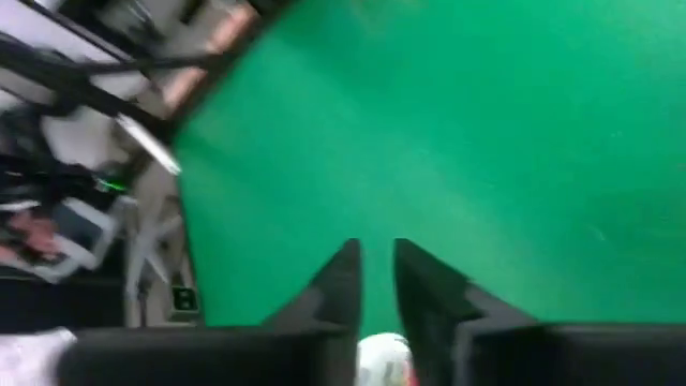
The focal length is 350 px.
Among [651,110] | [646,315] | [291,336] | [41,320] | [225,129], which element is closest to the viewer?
[291,336]

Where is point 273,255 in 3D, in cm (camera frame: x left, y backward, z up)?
(10.7, -49.2, -8.8)

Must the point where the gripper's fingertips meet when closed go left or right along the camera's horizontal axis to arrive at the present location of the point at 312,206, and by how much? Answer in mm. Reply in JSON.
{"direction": "left", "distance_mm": 62}

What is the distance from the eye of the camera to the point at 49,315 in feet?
5.986

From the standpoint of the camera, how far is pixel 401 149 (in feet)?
1.409

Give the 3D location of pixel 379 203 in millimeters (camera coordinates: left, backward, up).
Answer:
(-37, -420, -12)

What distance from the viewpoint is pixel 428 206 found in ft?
1.261

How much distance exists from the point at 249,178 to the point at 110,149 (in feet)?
1.919

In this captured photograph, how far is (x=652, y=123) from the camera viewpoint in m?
0.293

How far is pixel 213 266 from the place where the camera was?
560 mm

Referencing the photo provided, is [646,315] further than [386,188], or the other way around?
[386,188]

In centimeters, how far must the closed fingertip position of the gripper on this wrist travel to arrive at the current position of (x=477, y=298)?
4.4

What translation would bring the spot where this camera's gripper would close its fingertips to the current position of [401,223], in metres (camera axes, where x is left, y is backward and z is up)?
(-0.048, -0.287, -0.016)

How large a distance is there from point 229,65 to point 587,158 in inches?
27.07

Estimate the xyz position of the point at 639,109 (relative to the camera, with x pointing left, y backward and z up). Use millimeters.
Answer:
(-254, -302, 73)

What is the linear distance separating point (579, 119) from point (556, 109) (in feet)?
0.076

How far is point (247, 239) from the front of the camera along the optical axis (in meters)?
0.536

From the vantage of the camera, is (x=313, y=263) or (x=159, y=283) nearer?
(x=313, y=263)

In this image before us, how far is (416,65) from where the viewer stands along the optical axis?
45.9cm

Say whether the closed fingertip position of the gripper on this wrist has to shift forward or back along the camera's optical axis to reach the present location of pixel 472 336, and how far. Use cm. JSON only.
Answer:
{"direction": "back", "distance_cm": 5.5}

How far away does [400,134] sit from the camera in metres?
0.437

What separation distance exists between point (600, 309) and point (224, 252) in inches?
19.27

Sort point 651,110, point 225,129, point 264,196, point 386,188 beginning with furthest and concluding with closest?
point 225,129 > point 264,196 > point 386,188 > point 651,110

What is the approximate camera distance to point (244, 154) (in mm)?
613

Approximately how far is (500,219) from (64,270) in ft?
7.367

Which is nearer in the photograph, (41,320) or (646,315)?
(646,315)

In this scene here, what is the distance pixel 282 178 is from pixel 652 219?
43.4 centimetres
